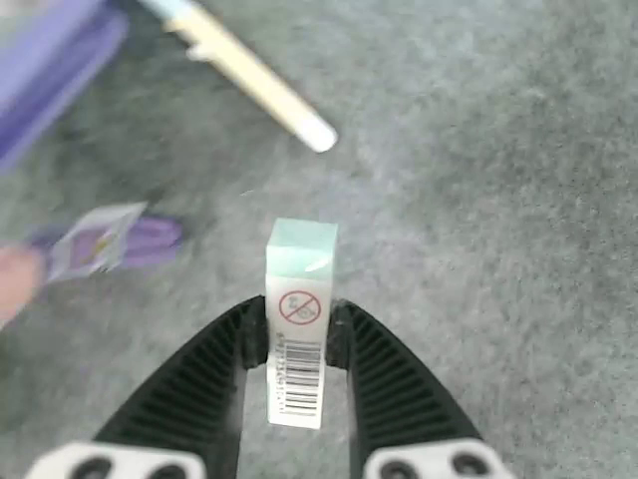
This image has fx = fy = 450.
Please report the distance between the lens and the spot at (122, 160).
21.1 cm
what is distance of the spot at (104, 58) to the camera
17.1 cm
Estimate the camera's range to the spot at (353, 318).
12.4 cm
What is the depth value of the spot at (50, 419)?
25.3 cm
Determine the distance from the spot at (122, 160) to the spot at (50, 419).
15.6 cm
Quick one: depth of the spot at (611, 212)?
22.6 cm
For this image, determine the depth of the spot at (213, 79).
20.1 cm
